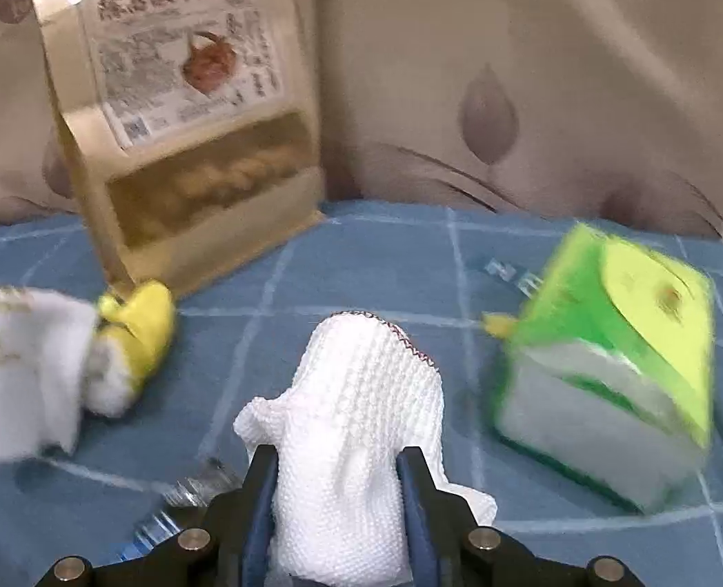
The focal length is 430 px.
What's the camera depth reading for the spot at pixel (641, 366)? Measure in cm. Looking through the camera, the spot at pixel (641, 366) is about 12.1 cm away.
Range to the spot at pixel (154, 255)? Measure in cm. The depth of the spot at pixel (154, 255) is 24.2 cm.
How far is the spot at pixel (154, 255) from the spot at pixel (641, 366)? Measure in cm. The Euclidean distance from the spot at pixel (154, 255) to the spot at pixel (641, 366) measures 25.9 cm.
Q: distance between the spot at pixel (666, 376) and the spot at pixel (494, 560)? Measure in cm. The spot at pixel (666, 376) and the spot at pixel (494, 560) sit about 10.0 cm from each other.
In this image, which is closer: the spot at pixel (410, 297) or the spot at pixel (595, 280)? Of the spot at pixel (410, 297) and the spot at pixel (595, 280), the one in front from the camera's view is the spot at pixel (595, 280).
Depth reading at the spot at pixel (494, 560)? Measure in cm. The z-distance from the camera to the spot at pixel (494, 560) is 6.5 cm.
